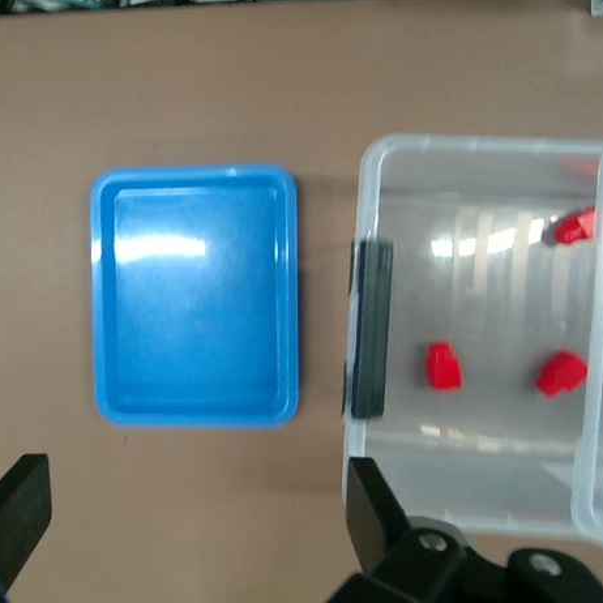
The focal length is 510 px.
Q1. The red block is how far from the camera? Give it in metres. No need to be exact. Leave out the unit.
A1. 0.62

Q2. Does the red block measure less than 0.06 m from side to side? Reply YES or NO.
A2. YES

Q3. If you measured the red block with a tape, what would you get along its longest side? Give it in metres. No need to be exact. Leave out the unit.
A3. 0.06

